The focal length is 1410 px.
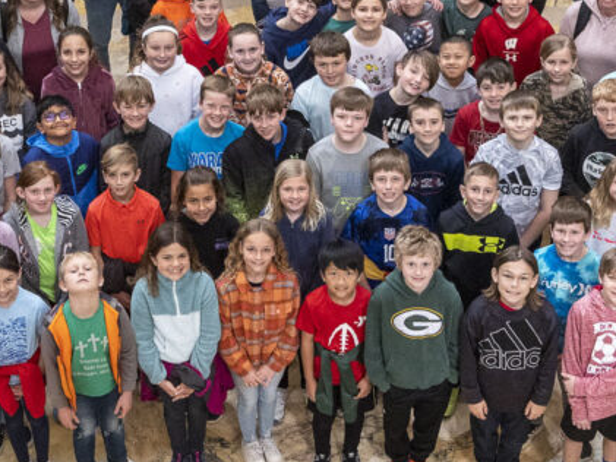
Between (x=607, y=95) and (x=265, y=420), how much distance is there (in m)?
2.15

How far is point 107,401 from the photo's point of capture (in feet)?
19.9

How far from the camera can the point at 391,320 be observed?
581 centimetres

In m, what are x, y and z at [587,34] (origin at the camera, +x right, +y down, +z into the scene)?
(1.44, -1.02, 7.21)

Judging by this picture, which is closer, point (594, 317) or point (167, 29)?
point (594, 317)

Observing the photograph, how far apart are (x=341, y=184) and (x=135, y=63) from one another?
4.65 feet

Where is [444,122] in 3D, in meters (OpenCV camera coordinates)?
(0.66, -0.53, 6.75)

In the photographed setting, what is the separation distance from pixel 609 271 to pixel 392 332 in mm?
921

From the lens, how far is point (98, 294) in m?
5.84

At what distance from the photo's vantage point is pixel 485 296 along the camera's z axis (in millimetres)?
5724

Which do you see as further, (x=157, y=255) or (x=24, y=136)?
(x=24, y=136)

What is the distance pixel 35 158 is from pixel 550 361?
98.5 inches

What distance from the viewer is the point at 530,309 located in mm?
5695

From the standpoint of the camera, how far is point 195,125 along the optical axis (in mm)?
6532

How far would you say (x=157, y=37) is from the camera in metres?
6.76

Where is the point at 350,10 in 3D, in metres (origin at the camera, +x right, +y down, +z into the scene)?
(0.22, -1.14, 7.22)

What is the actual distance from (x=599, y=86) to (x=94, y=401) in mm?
2631

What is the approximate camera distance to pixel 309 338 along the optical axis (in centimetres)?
603

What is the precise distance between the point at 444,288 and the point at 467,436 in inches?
47.1

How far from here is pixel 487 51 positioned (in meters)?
7.19
